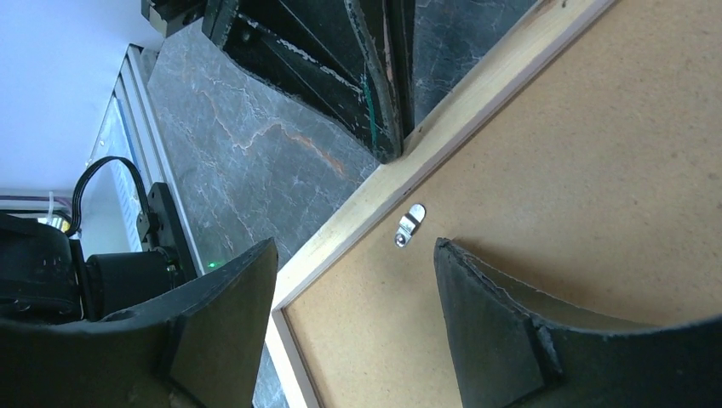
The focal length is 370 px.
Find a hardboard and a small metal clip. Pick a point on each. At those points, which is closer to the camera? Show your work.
Hardboard: pixel (575, 195), depth ~ 12.2 cm
Small metal clip: pixel (409, 223), depth ~ 16.3 cm
Compare the depths: 12.2 < 16.3
Answer: hardboard
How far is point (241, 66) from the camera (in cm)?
13.6
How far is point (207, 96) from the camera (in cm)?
31.4
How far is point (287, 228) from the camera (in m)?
0.237
